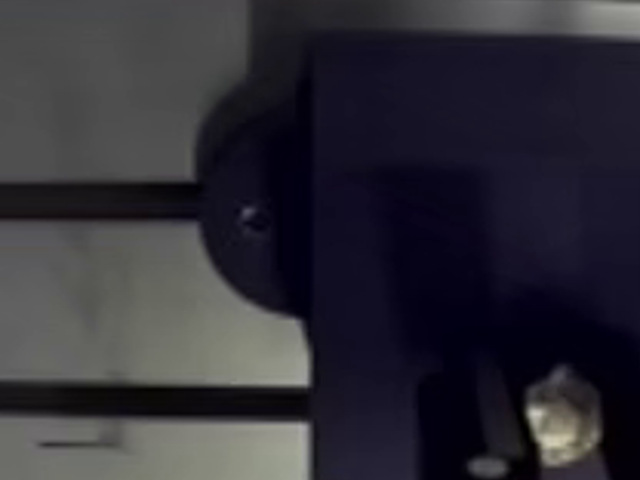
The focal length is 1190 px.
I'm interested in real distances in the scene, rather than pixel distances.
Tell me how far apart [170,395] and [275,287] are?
0.153ft

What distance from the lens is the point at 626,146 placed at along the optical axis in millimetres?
178

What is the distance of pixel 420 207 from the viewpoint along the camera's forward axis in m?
0.173

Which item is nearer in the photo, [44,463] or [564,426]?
[564,426]

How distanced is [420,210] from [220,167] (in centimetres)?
7.0

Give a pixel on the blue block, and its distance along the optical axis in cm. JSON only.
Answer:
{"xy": [546, 204], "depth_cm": 17.2}

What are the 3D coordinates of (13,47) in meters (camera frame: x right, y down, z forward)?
(-0.062, -0.039, 0.231)

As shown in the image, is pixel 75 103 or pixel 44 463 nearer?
pixel 75 103

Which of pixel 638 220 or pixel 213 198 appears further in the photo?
pixel 213 198

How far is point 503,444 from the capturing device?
0.470ft

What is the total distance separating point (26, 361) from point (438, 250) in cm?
12.4

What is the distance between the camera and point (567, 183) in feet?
0.562

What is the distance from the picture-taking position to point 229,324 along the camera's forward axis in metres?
0.259

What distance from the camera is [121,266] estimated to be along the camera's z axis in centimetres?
25.3

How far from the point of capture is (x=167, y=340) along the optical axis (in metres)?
0.260

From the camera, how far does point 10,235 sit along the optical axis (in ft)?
0.817

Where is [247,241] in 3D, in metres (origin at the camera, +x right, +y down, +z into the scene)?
(-0.015, 0.000, 0.239)

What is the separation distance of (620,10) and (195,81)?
8.6 centimetres
